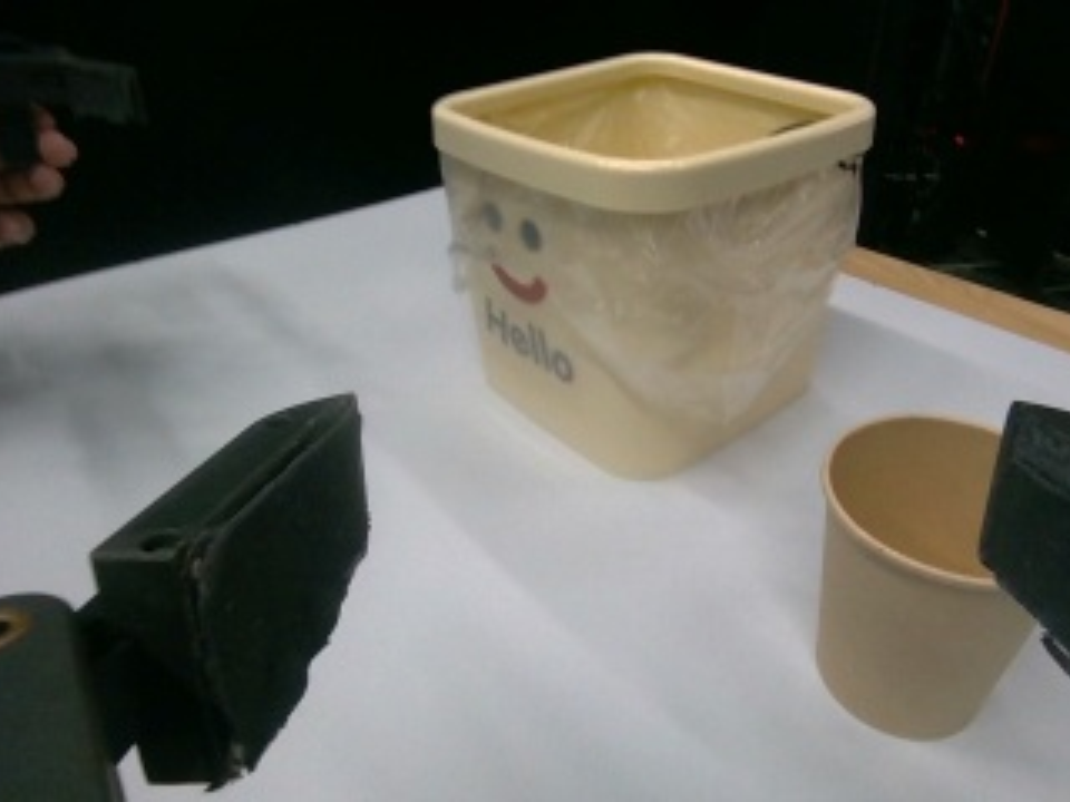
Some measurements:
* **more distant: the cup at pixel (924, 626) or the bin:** bin
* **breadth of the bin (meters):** 0.19
